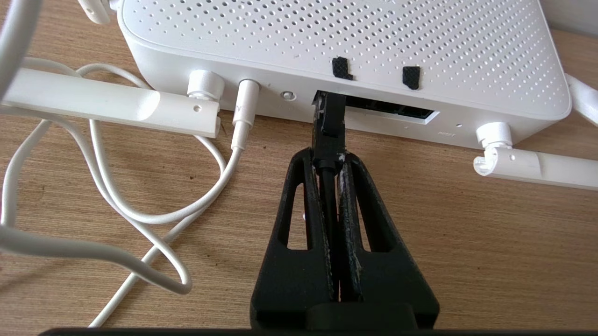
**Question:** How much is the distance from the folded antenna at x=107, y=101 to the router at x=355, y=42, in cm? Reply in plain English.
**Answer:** approx 8.8 cm

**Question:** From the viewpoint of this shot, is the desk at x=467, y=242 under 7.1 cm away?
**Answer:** no

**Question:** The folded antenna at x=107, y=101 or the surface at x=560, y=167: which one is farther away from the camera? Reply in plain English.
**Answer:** The surface at x=560, y=167 lies farther out.

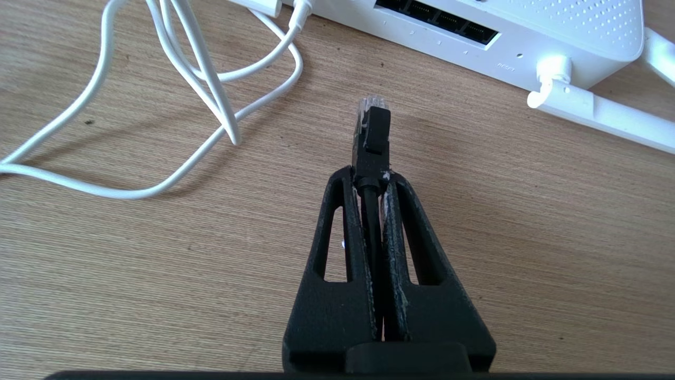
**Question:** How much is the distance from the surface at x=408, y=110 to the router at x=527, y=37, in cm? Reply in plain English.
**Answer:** approx 5.5 cm

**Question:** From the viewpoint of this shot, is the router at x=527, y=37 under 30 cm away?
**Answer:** yes

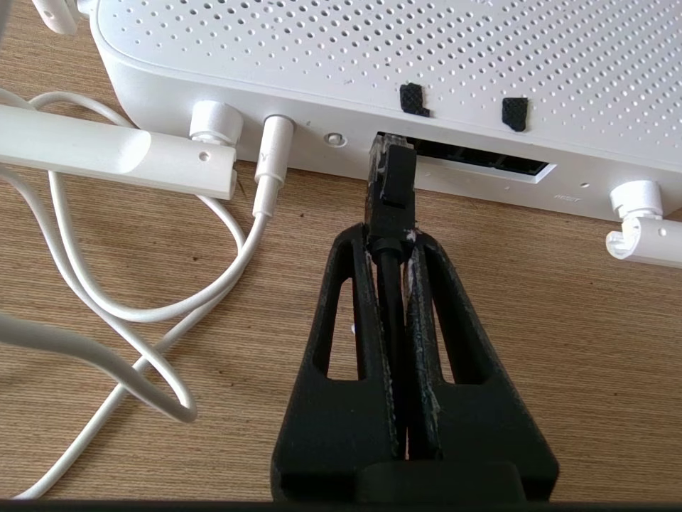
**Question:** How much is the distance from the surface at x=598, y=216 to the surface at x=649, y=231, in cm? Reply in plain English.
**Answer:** approx 2.5 cm

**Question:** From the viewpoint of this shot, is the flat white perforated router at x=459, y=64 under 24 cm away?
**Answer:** yes

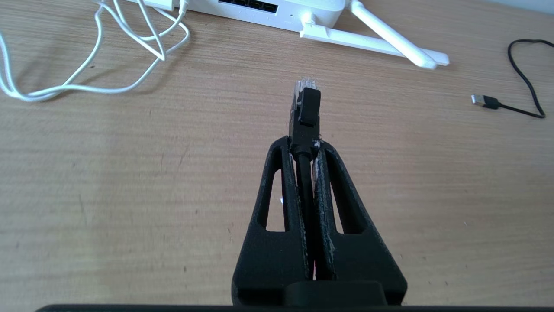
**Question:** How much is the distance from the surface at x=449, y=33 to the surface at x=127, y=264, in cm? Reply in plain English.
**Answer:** approx 42.0 cm

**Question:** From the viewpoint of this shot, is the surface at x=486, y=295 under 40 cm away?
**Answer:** yes

